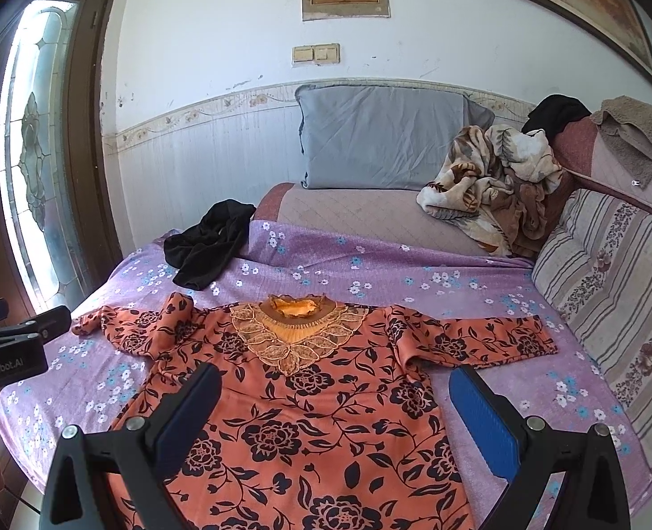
Input: Work out how far the purple flowered bedsheet seen at (485, 276) is from the camera's viewpoint.
Output: The purple flowered bedsheet seen at (485, 276) lies at roughly 65.3 cm from the camera.
Input: Which one's further back, the grey pillow seen at (387, 137) or the spot at (223, 188)?
Output: Ranking the grey pillow seen at (387, 137) and the spot at (223, 188) by depth, the farther comes out as the spot at (223, 188).
Input: Say the depth of the crumpled black garment seen at (208, 245).
Output: From the viewpoint of this photo, the crumpled black garment seen at (208, 245) is 74.0 cm away.
